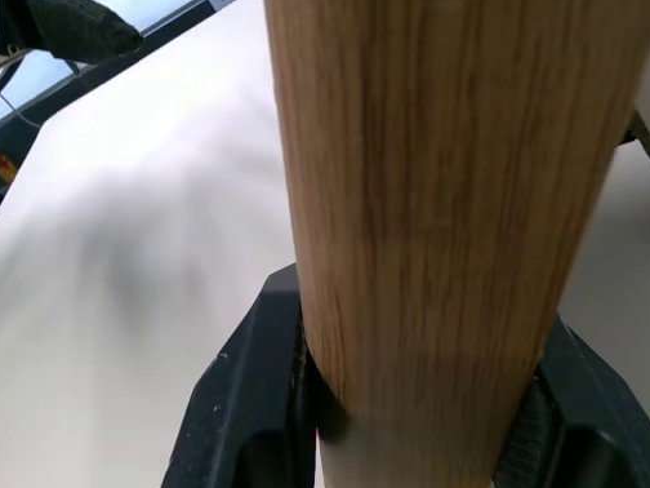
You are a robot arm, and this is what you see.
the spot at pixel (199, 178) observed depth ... 31.3 centimetres
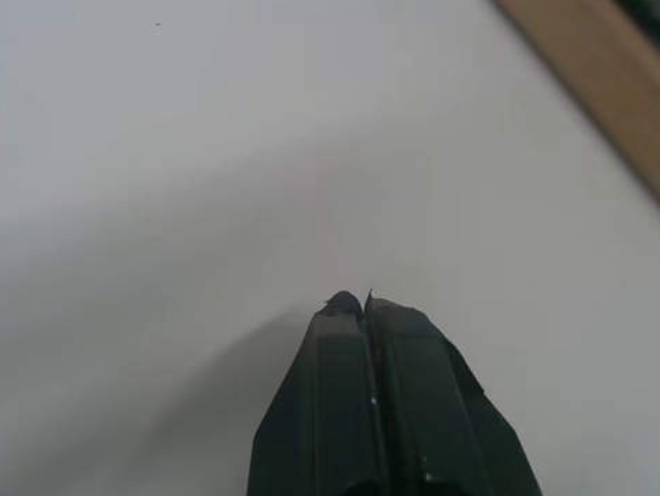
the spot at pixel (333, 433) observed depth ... 6.0 centimetres
